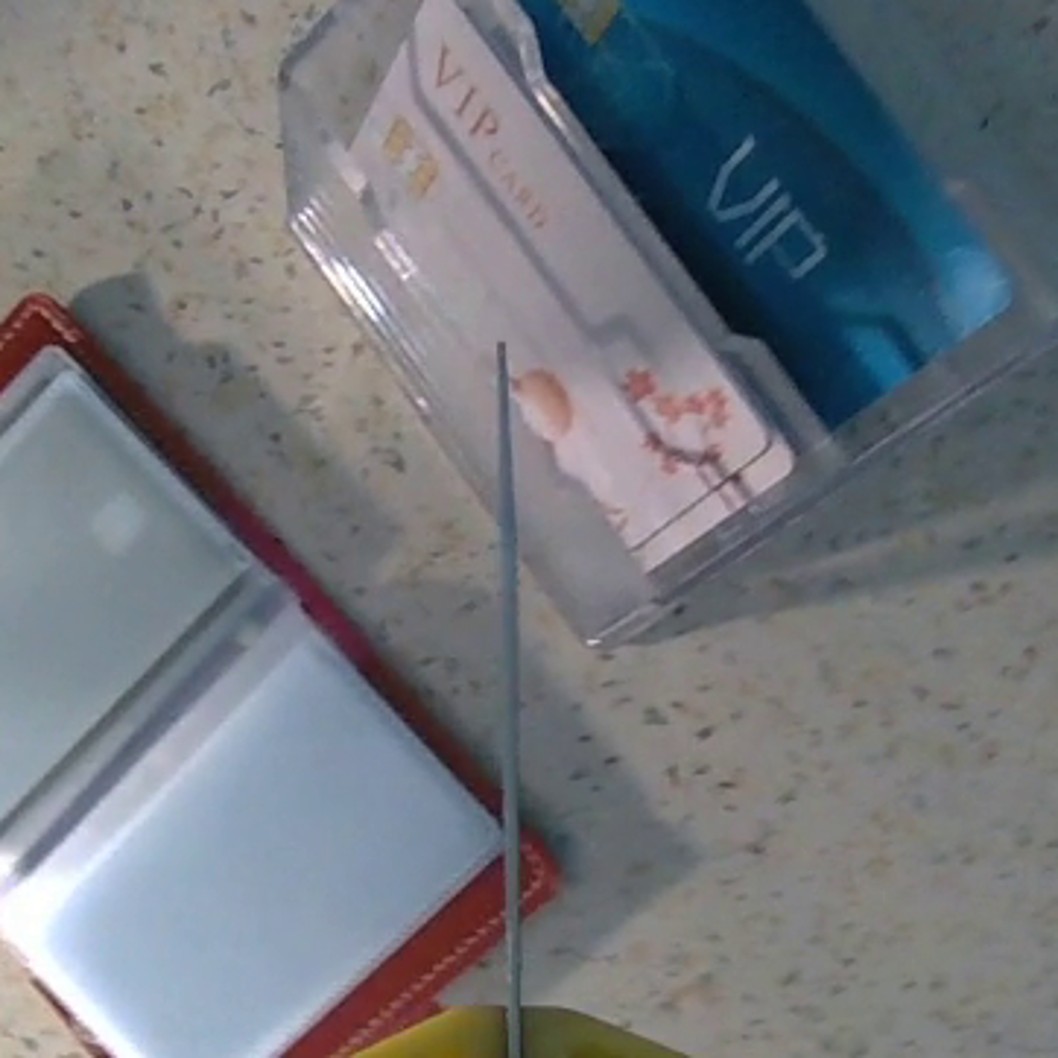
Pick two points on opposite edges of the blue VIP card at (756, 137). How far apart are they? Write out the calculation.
Actual size ≈ 3.4 cm
Opposite edges: (650, 217), (850, 68)
Size in pixels = √((850 - 650)² + (217 - 68)²) = 249 px
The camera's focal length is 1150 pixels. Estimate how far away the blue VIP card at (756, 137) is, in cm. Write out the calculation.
Depth = focal length × actual size / size in pixels = 1150 × 3.4 / 249 = 15.7 cm
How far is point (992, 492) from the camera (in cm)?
20.6
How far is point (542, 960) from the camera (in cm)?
22.9
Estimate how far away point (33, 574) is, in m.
0.228
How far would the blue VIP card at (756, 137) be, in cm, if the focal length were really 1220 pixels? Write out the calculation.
Depth = focal length × actual size / size in pixels = 1220 × 3.4 / 249 = 16.7 cm
